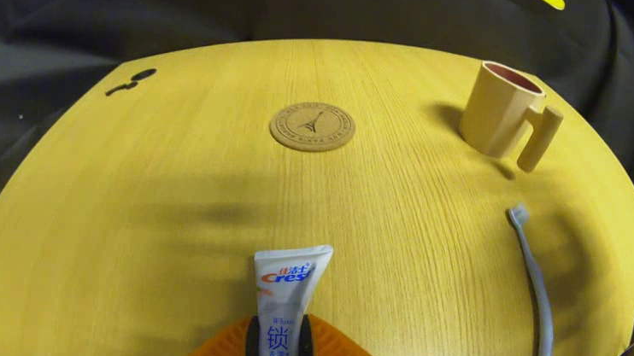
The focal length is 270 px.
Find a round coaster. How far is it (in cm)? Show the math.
Position in the image: (312, 125)
Endpoints: (270, 126), (355, 126)
Span in pixels = 355 − 270 = 85 px
Real span ≈ 9.3 cm
Distance from the camera = focal length × real span / span in pixels = 270 × 9.3 / 85 = 29.5 cm
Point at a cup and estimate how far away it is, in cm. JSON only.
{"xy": [506, 102], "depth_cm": 18.3}
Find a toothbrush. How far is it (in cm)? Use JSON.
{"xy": [517, 213], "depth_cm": 19.4}
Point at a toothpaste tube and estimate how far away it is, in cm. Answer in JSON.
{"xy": [289, 269], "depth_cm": 15.0}
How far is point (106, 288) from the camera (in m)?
0.174
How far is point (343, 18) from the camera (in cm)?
40.4
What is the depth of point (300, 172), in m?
0.242
